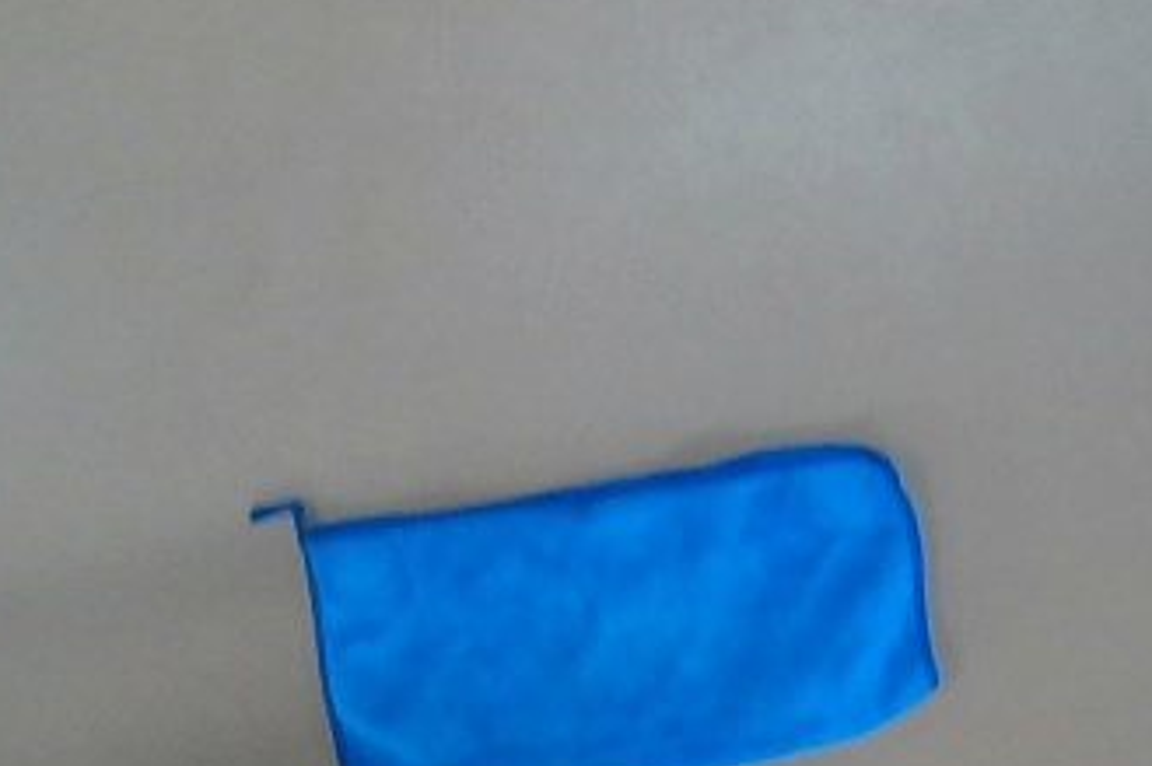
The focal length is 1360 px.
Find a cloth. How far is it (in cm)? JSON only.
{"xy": [688, 620], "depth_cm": 65.3}
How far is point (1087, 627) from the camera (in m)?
0.654
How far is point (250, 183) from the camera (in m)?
0.624
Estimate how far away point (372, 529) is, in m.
0.648
